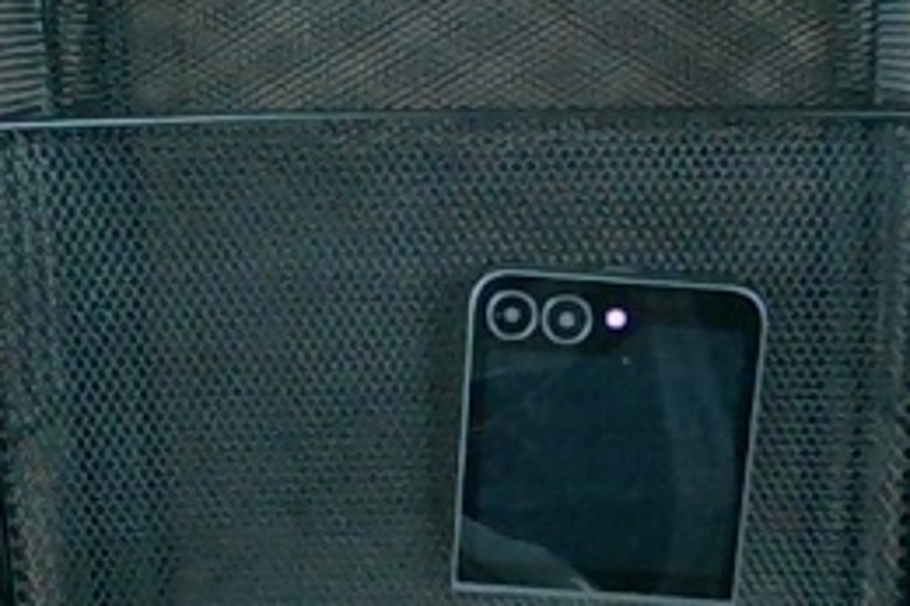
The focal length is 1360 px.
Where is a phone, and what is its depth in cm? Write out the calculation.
Position in the image: (607, 387)
Endpoints: (599, 592), (620, 277)
Size in the image = √((620 - 599)² + (592 - 277)²) = 316 px
Real size ≈ 8.1 cm
Depth = focal length × real size / size in the image = 1360 × 8.1 / 316 = 34.9 cm
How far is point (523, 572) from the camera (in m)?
0.344
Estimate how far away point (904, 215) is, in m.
0.343
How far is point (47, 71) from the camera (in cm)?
38.5
